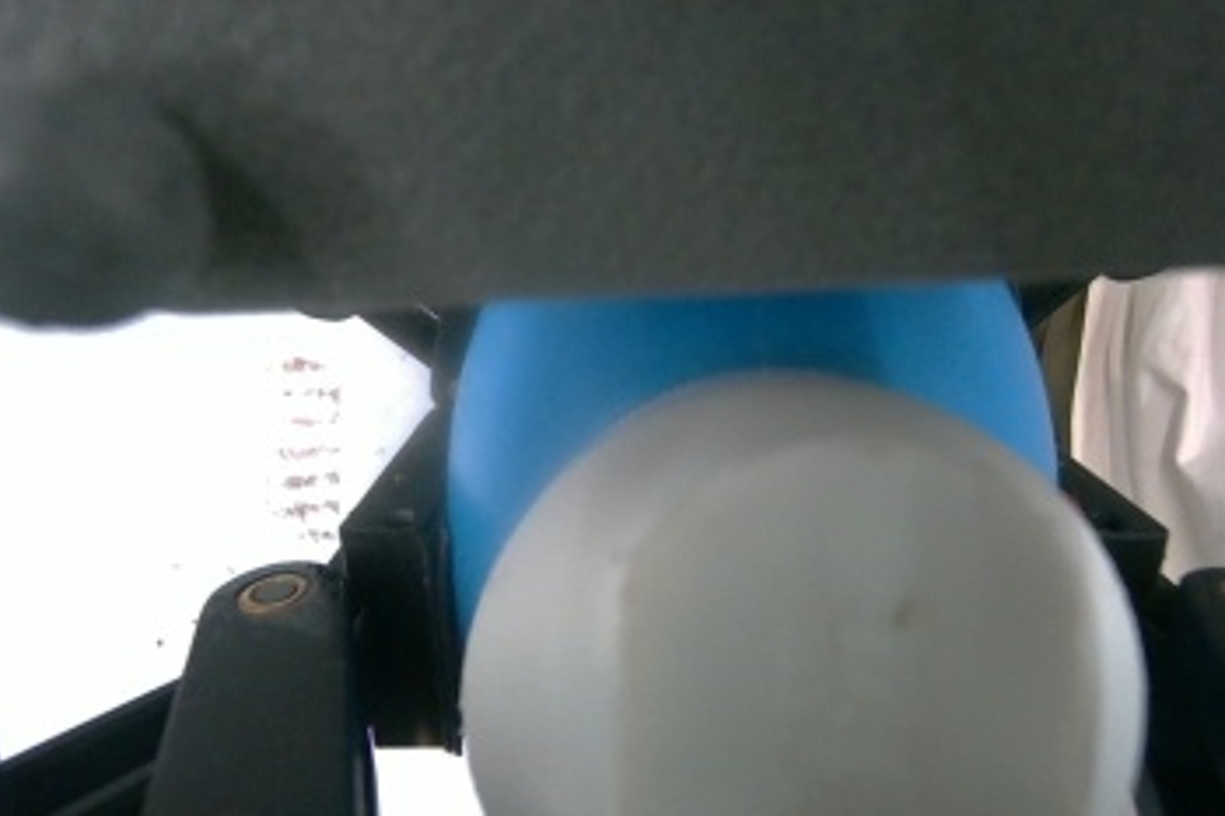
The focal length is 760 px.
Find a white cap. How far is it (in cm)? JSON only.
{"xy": [799, 607], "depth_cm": 5.3}
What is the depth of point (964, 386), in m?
0.07
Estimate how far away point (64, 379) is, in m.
0.29
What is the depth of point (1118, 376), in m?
0.34
